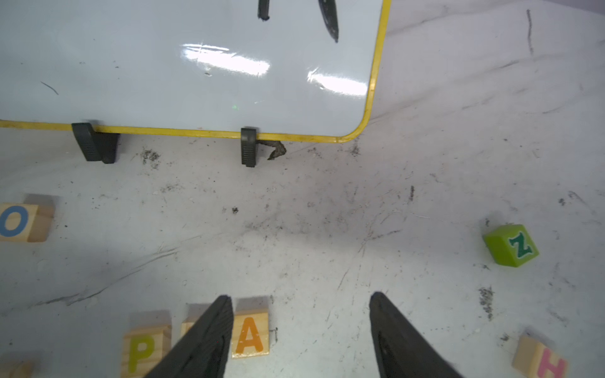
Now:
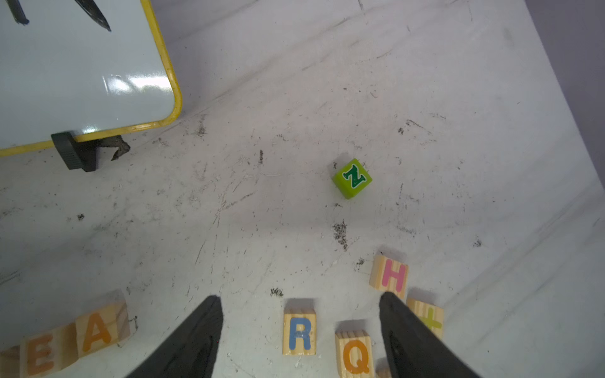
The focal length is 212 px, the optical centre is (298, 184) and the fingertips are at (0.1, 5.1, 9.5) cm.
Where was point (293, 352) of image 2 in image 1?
out of view
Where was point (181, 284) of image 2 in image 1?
[321, 307]
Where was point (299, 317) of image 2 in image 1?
out of view
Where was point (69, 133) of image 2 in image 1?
[255, 129]
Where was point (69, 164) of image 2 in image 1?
[244, 158]
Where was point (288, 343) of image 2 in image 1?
out of view
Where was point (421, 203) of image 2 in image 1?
[576, 290]
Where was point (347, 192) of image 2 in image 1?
[509, 260]
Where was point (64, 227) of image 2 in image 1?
[219, 216]
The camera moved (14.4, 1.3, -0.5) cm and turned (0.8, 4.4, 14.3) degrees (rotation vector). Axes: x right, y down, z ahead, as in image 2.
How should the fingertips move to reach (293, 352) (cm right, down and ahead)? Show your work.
Same point in image 1: out of view, so can't triangulate
Depth ≈ 18.3 cm
Right of the camera ≈ -0.4 cm
Down from the camera ≈ 13.5 cm
From the fingertips = (right, down, depth) - fingertips = (-0.4, 13.5, 18.3) - (0.1, 5.1, 9.5) = (-0.5, 8.4, 8.8) cm
Would closing now pinch that exact spot? no
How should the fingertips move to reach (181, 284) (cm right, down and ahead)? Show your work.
Same point in image 1: (321, 307)
Lens distortion: small
Corrected for the turn = (321, 307) rotated by (-0.8, -4.4, -14.3) degrees = (335, 302)
Shift in x = 335 - 181 = 154 px
Pixels from centre = 335 - 298 = 37 px
Depth = (focal length × move right - pixels from centre × move ahead) / shift = (212 × 14.4 - 37 × (-0.5)) / 154 = (3052.8 - (-18.5)) / 154 = 3071.3 / 154 = 19.9 cm
Right of the camera ≈ -11.1 cm
Down from the camera ≈ 8.7 cm
From the fingertips = (right, down, depth) - fingertips = (-11.1, 8.7, 19.9) - (0.1, 5.1, 9.5) = (-11.2, 3.6, 10.4) cm
Would closing now pinch that exact spot? no
